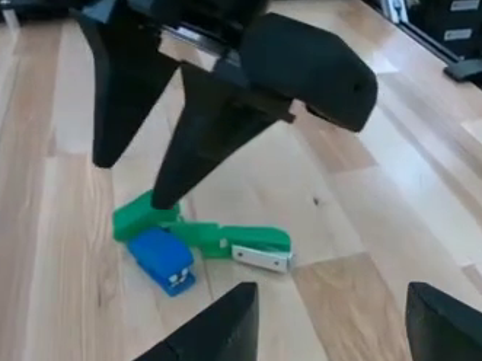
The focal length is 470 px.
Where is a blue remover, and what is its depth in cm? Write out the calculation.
Position in the image: (162, 258)
Edges: (141, 233), (191, 284)
Span in the image = sqrt((191 - 141)^2 + (284 - 233)^2) = 71 px
Physical span: about 3.8 cm
Distance from the camera = focal length * physical span / span in the image = 470 * 3.8 / 71 = 25.2 cm
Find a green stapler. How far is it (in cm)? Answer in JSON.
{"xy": [194, 233], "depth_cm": 25.1}
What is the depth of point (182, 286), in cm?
23.9
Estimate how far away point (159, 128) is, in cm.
35.7
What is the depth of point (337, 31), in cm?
51.8
